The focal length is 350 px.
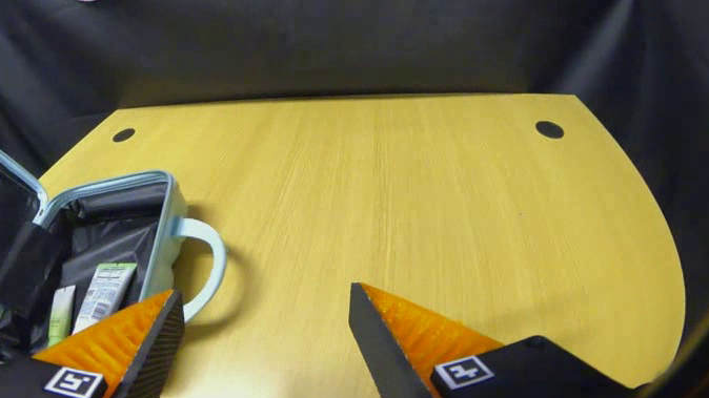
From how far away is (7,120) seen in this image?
0.615m

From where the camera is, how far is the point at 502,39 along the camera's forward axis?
1.807 ft

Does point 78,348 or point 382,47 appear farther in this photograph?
point 382,47

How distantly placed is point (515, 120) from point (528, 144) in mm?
82

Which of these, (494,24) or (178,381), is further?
(494,24)

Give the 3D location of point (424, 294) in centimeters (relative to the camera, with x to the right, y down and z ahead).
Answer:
(8.0, 11.6, 34.8)

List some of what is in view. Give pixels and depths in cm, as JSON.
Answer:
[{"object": "yellow table", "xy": [408, 206], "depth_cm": 44.3}, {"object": "small pale blue suitcase", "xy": [164, 226], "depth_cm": 32.2}]

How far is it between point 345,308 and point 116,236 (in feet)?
1.037

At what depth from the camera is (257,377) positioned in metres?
0.278

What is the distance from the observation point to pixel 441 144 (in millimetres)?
535

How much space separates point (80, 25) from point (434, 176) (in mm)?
796

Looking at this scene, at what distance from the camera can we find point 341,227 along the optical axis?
1.378 ft

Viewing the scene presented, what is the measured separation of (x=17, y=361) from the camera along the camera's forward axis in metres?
0.050

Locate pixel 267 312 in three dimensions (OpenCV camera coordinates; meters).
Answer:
(-0.084, 0.139, 0.333)

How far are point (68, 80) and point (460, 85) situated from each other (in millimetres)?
925

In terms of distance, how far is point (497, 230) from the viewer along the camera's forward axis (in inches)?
15.89

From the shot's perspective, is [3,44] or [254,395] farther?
[3,44]

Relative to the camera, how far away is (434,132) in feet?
1.830
